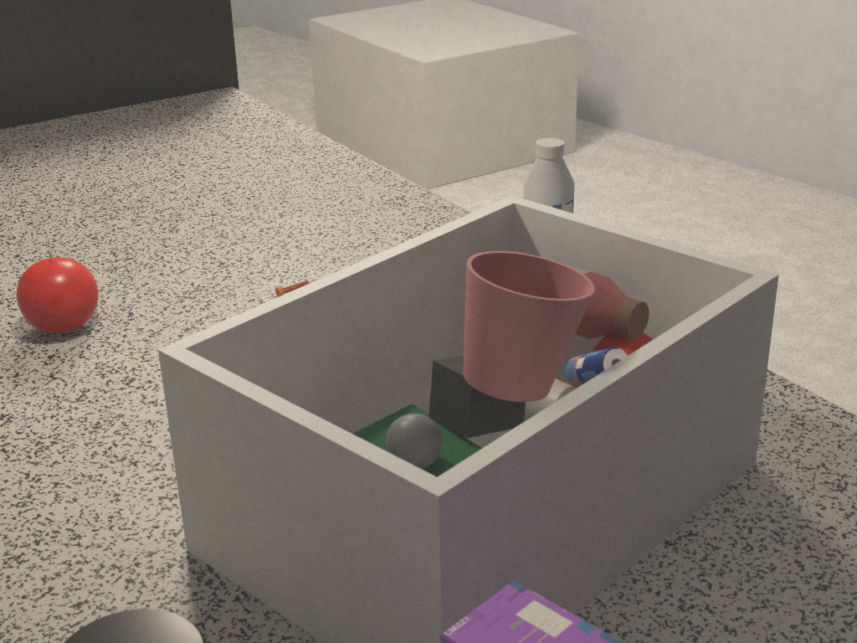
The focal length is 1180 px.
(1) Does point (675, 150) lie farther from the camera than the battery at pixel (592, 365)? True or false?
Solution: true
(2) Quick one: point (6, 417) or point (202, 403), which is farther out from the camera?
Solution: point (6, 417)
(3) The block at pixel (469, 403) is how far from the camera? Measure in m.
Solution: about 0.853 m
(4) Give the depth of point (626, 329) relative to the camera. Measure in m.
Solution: about 0.919 m
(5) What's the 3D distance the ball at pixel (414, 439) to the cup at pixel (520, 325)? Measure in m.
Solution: about 0.109 m
